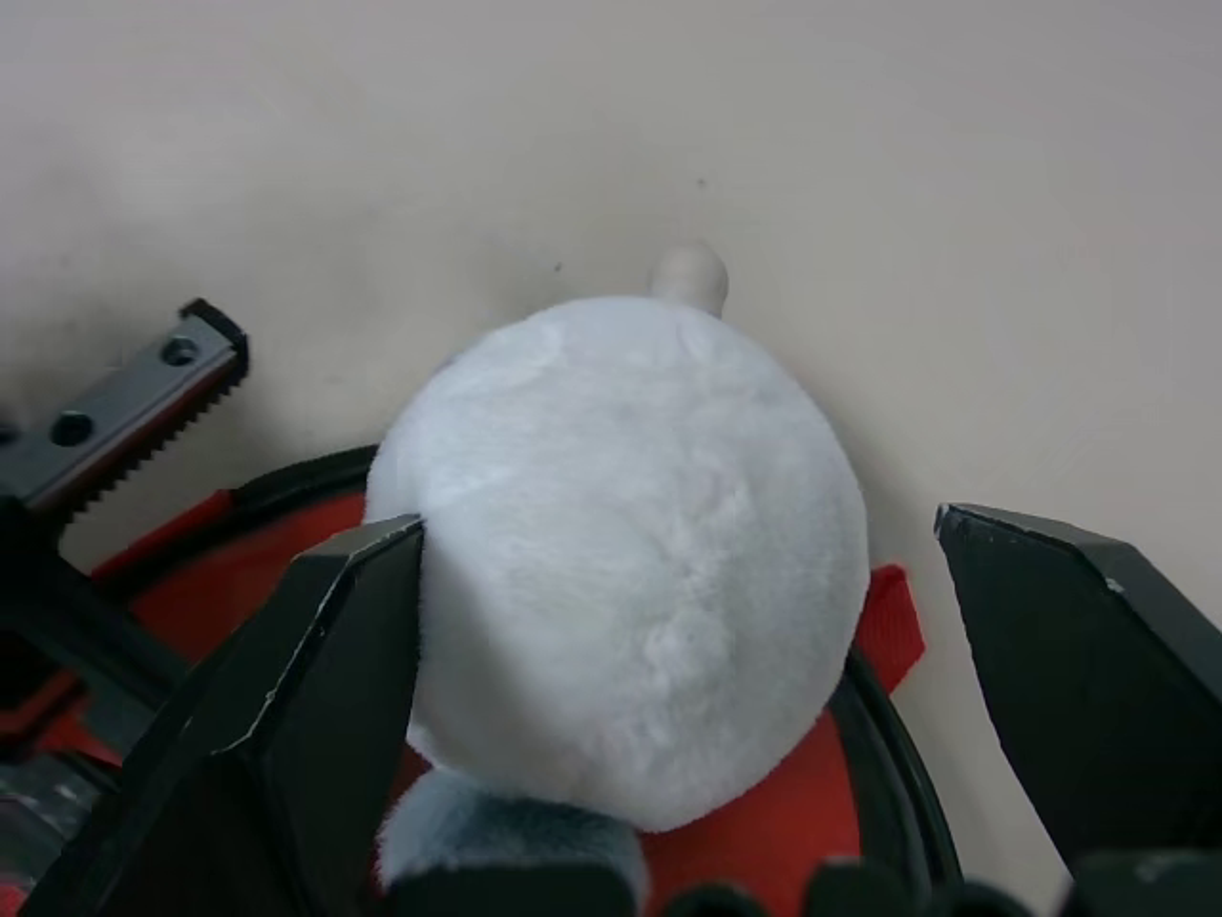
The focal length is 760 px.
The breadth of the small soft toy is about 65 mm.
